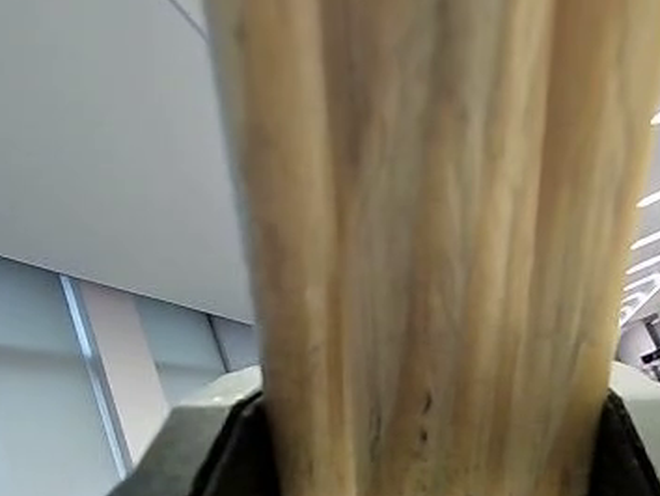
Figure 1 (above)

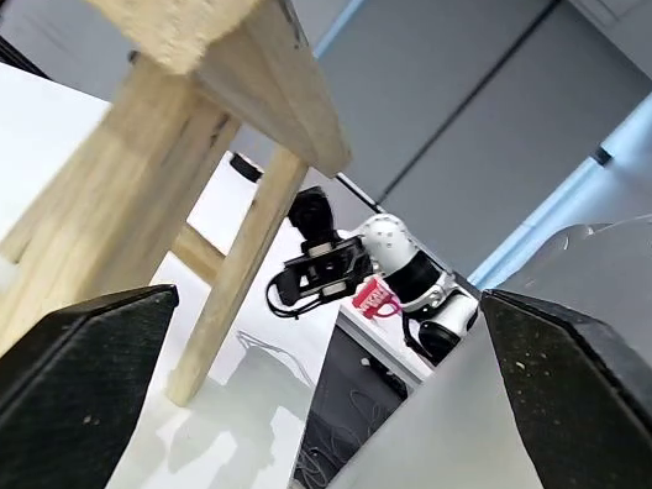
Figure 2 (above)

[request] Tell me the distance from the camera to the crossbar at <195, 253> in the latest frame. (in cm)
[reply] 30.4
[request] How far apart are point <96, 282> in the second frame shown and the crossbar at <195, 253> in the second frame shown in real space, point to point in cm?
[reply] 16.8
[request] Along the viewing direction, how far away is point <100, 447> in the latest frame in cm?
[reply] 6.9
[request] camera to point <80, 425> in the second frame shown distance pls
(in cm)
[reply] 6.4
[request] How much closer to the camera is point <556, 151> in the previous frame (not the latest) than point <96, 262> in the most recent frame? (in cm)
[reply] 7.4
